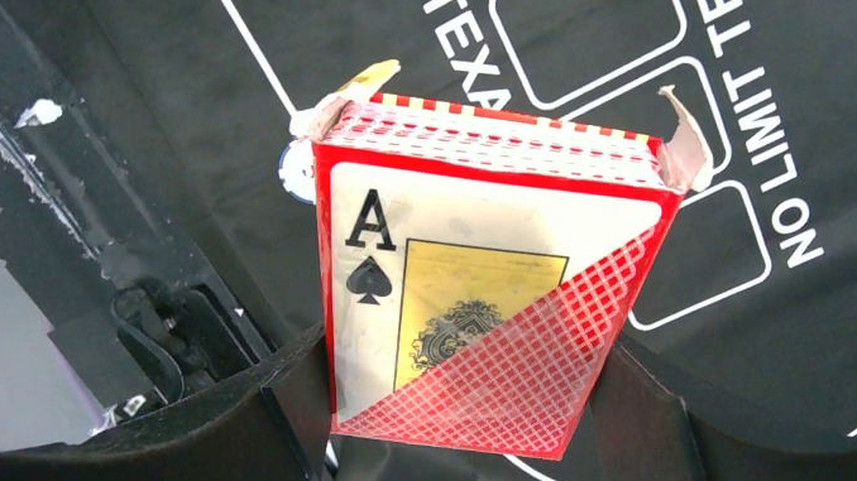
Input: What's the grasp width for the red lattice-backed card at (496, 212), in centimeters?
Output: About 6.2 cm
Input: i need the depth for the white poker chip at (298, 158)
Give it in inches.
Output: About 12.7 in
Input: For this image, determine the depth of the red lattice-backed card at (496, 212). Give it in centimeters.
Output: About 9.7 cm
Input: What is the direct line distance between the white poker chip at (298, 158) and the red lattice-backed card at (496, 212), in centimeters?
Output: About 25.4 cm
